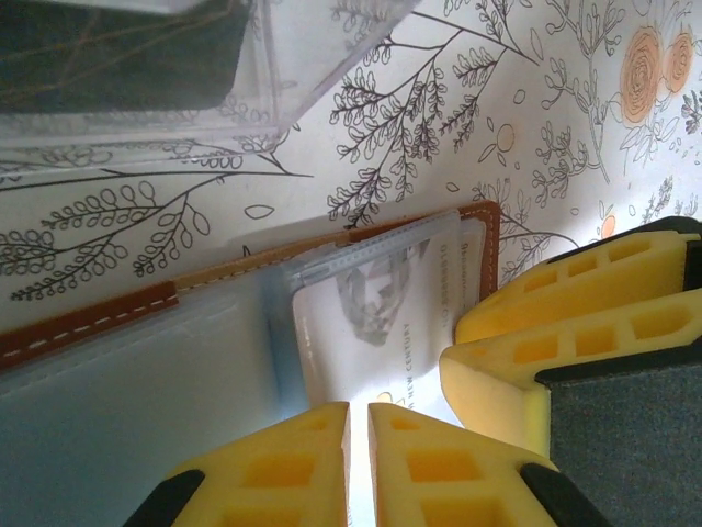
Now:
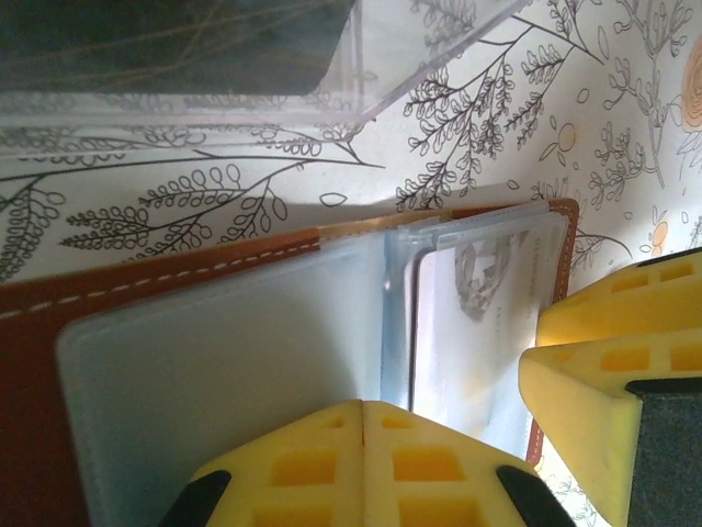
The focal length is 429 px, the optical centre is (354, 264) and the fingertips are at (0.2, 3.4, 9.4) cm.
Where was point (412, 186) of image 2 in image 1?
[345, 193]
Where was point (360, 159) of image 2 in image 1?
[285, 169]
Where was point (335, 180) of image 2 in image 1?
[259, 192]
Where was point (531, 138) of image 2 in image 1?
[468, 141]
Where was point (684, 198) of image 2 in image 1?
[630, 191]
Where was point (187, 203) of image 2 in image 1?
[97, 223]
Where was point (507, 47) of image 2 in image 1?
[436, 51]
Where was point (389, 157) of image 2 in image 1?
[317, 166]
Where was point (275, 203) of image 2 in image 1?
[196, 218]
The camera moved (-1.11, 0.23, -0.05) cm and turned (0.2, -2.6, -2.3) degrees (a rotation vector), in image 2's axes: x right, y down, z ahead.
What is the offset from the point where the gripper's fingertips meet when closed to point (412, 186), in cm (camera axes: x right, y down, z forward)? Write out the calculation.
Same point in image 1: (345, 193)
Lens distortion: small
Corrected for the turn = (345, 193) rotated by (-0.2, 2.6, 2.3) degrees = (367, 195)
Shift in x = 367 − 412 = -45 px
Pixels from centre = 367 − 354 = 13 px
Depth = (focal length × move right − pixels from centre × move ahead) ÷ shift = (429 × (-1.11) − 13 × (-0.05)) ÷ (-45) = (-476.19 − (-0.65)) ÷ (-45) = -475.54 ÷ (-45) = 10.6 cm
Right of the camera = (x − centre x) × depth ÷ focal length = (412 − 354) × 10.6 ÷ 429 = 1.4 cm
Down from the camera = (y − centre y) × depth ÷ focal length = (186 − 264) × 10.6 ÷ 429 = -1.9 cm
From the fingertips = (right, down, depth) − fingertips = (1.4, -1.9, 10.6) − (0.2, 3.4, 9.4) = (1.2, -5.3, 1.2) cm
Between the fingers? no
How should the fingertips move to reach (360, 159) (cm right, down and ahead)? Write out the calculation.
Same point in image 1: (285, 169)
Lens distortion: small
Corrected for the turn = (285, 169) rotated by (-0.2, 2.6, 2.3) degrees = (309, 169)
Shift in x = 309 − 360 = -51 px
Pixels from centre = 309 − 354 = -45 px
Depth = (focal length × move right − pixels from centre × move ahead) ÷ shift = (429 × (-1.11) − (-45) × (-0.05)) ÷ (-51) = (-476.19 − 2.25) ÷ (-51) = -478.44 ÷ (-51) = 9.4 cm
Right of the camera = (x − centre x) × depth ÷ focal length = (360 − 354) × 9.4 ÷ 429 = 0.1 cm
Down from the camera = (y − centre y) × depth ÷ focal length = (159 − 264) × 9.4 ÷ 429 = -2.3 cm
From the fingertips = (right, down, depth) − fingertips = (0.1, -2.3, 9.4) − (0.2, 3.4, 9.4) = (-0.1, -5.7, 0.0) cm
Between the fingers? no
